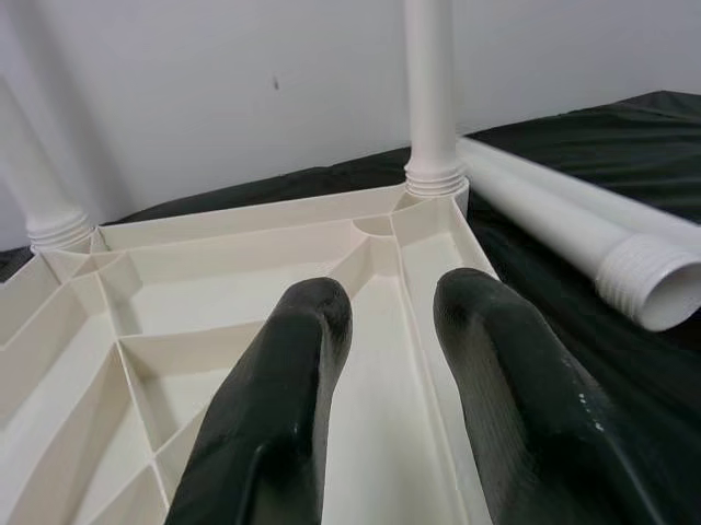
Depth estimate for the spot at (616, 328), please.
24.6 cm
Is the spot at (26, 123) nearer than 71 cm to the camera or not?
yes
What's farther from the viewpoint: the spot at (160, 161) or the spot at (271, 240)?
the spot at (160, 161)
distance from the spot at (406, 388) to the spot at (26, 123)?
36.1 cm
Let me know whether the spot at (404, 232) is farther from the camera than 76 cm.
no
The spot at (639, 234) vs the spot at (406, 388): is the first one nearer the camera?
no
